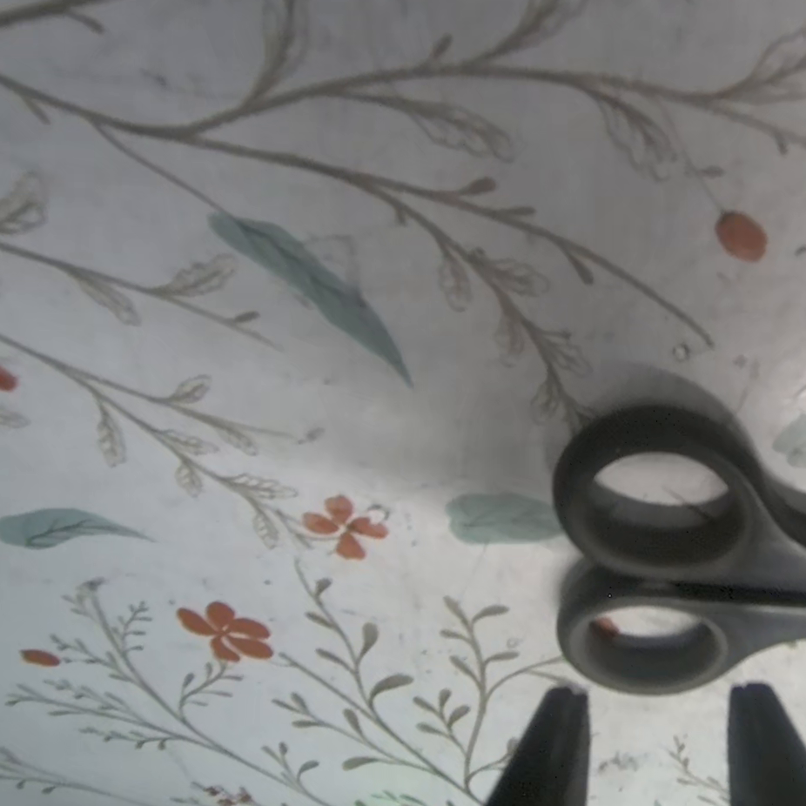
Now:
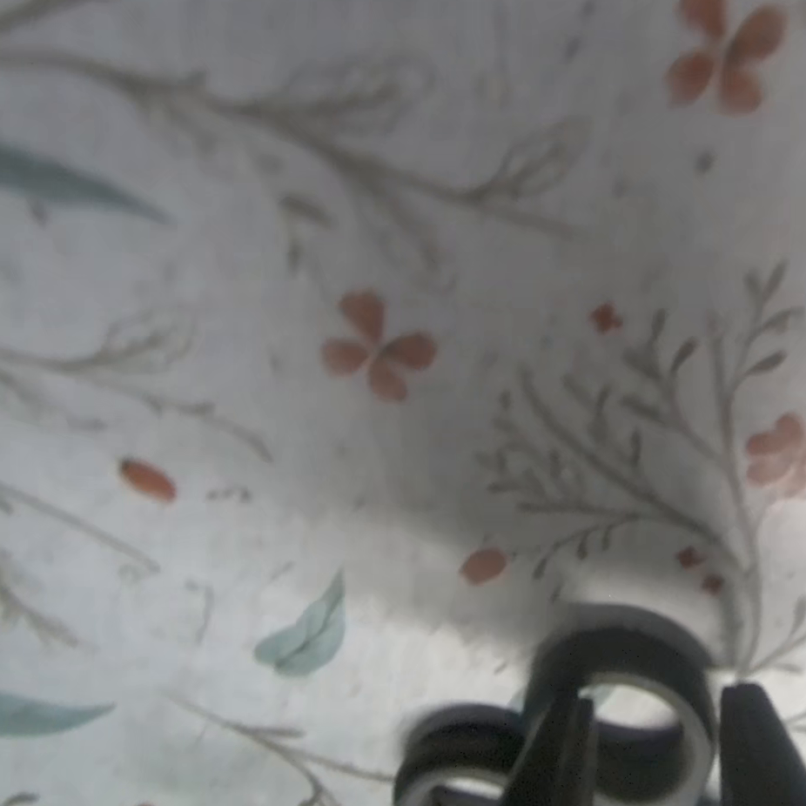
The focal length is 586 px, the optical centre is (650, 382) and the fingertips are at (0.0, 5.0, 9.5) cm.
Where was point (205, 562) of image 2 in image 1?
[764, 336]
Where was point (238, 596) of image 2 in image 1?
[782, 372]
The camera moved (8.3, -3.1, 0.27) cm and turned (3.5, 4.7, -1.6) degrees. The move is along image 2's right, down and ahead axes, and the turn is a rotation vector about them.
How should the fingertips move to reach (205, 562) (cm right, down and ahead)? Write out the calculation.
Same point in image 1: (764, 336)
Lens distortion: small
Without the rotation = (764, 336) rotated by (-3.5, -4.7, 1.6) degrees = (715, 375)
Shift in x = 715 − 205 = 510 px
Pixels from centre = 715 − 650 = 65 px
Depth = (focal length × move right − pixels from centre × move ahead) / shift = (586 × 8.3 − 65 × 0.27) / 510 = (4863.8 − 17.55) / 510 = 4846.25 / 510 = 9.5 cm
Right of the camera ≈ -7.2 cm
Down from the camera ≈ 2.7 cm
From the fingertips = (right, down, depth) − fingertips = (-7.2, 2.7, 9.5) − (0.0, 5.0, 9.5) = (-7.2, -2.3, 0.0) cm
Is that point where the fingertips would close? no
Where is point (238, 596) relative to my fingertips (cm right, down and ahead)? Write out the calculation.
Same point in image 1: (782, 372)
Lens distortion: small
Without the rotation = (782, 372) rotated by (-3.5, -4.7, 1.6) degrees = (732, 411)
Shift in x = 732 − 238 = 494 px
Pixels from centre = 732 − 650 = 82 px
Depth = (focal length × move right − pixels from centre × move ahead) / shift = (586 × 8.3 − 82 × 0.27) / 494 = (4863.8 − 22.14) / 494 = 4841.66 / 494 = 9.8 cm
Right of the camera ≈ -6.9 cm
Down from the camera ≈ 3.4 cm
From the fingertips = (right, down, depth) − fingertips = (-6.9, 3.4, 9.8) − (0.0, 5.0, 9.5) = (-6.9, -1.6, 0.3) cm
Is that point where the fingertips would close? no
